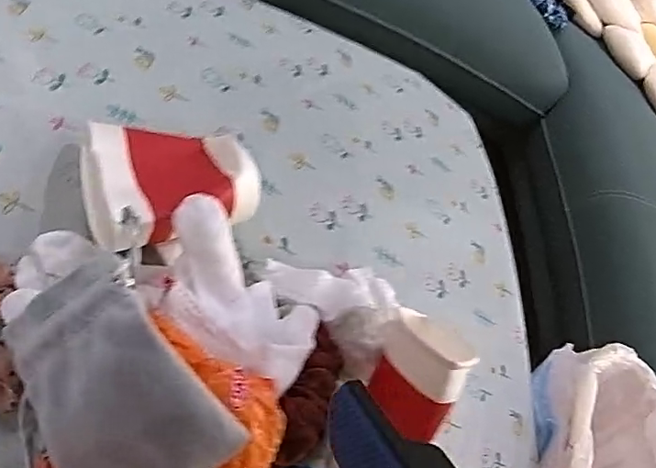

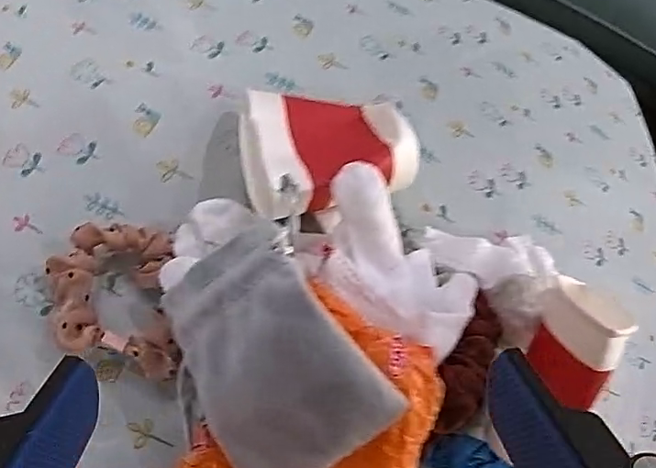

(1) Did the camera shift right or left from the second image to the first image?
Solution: right
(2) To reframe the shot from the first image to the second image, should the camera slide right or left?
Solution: left
